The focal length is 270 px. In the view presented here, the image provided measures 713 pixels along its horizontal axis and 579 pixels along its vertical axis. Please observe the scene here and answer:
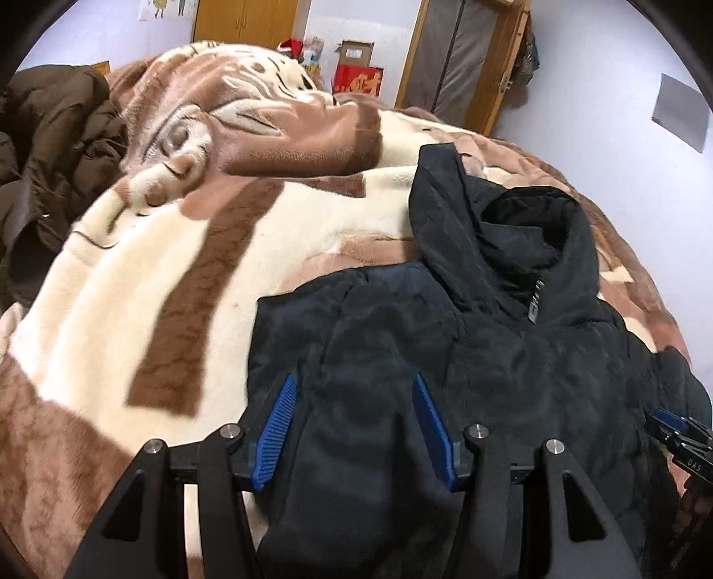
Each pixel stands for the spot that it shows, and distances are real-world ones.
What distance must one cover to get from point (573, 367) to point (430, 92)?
3.010 meters

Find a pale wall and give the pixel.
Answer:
(624, 112)

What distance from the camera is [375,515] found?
4.25 inches

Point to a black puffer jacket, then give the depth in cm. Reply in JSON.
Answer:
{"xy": [513, 347], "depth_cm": 17.3}

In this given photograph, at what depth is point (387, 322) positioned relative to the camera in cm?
16.4

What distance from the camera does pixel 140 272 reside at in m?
0.219

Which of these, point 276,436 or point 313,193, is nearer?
point 276,436

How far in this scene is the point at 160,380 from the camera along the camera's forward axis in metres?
0.167

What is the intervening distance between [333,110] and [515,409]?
1.821 ft

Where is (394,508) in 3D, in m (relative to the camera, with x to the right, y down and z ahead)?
(0.022, 0.104, 0.111)

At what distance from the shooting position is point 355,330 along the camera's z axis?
15.8 centimetres

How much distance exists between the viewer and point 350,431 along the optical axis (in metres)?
0.133

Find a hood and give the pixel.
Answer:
[503, 222]

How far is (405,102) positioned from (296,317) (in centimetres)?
294.5

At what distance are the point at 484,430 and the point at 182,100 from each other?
545 mm

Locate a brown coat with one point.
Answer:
(53, 155)

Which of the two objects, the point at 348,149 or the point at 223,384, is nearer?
the point at 223,384

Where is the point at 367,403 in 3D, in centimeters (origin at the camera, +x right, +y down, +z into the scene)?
(0.8, 5.3, 14.1)

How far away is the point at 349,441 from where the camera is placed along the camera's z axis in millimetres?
131

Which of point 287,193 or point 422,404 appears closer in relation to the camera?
point 422,404

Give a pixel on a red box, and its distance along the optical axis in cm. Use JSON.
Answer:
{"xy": [358, 79], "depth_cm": 174.3}

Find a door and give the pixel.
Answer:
(459, 58)

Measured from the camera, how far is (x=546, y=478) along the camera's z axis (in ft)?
0.163
